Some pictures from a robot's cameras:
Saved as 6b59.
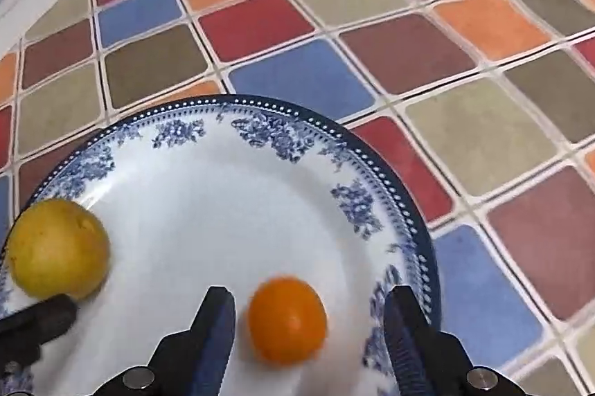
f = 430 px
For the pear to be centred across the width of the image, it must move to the right.
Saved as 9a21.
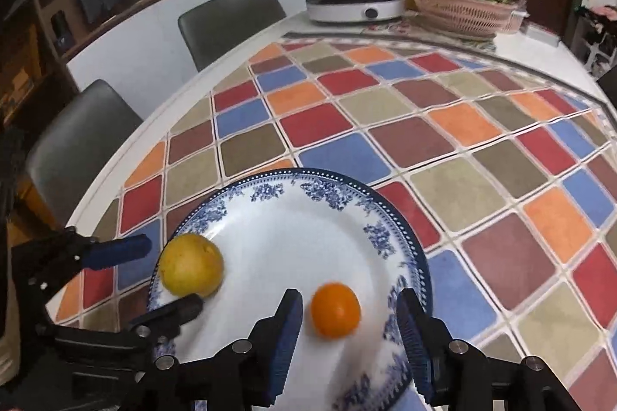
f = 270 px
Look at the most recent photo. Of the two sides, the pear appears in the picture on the left.
